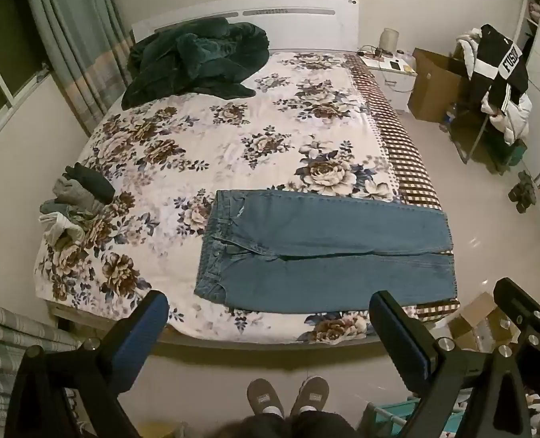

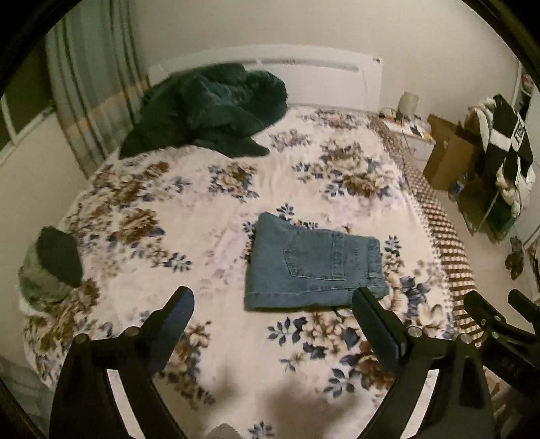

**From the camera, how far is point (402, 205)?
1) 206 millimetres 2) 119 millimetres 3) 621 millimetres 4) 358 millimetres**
3)

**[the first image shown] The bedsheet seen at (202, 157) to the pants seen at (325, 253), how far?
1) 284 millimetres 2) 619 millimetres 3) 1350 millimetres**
2)

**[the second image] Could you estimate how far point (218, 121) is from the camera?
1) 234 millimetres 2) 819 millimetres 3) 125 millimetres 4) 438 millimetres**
2)

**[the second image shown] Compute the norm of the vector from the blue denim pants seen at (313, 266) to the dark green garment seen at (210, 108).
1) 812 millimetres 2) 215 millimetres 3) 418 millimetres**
1)

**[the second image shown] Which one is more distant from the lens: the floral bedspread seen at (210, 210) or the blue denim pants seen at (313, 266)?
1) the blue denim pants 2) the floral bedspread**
2)

